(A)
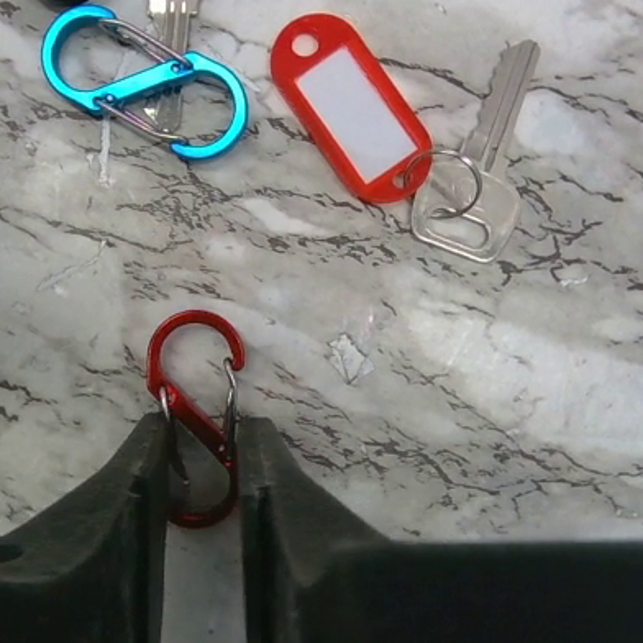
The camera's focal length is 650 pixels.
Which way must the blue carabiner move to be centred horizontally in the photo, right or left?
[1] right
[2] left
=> [1] right
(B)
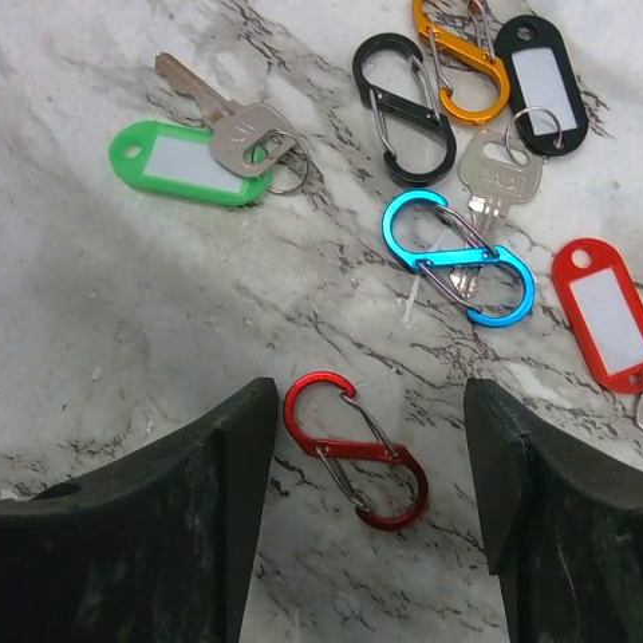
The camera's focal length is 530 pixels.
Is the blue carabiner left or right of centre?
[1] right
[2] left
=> [1] right
